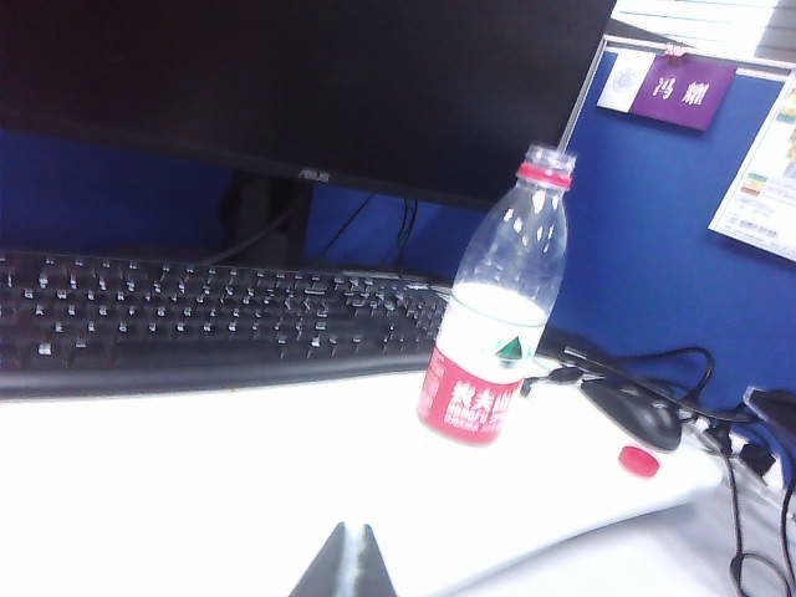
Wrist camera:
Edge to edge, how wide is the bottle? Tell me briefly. Best guess: 60mm.
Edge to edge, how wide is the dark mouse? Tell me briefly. Best guess: 44mm.
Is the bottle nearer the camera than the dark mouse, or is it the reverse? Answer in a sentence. Pretty sure it's the bottle.
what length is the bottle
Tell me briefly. Maybe 185mm.
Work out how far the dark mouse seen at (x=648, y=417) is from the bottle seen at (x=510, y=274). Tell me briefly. Around 279mm.
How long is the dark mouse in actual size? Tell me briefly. Roughly 107mm.
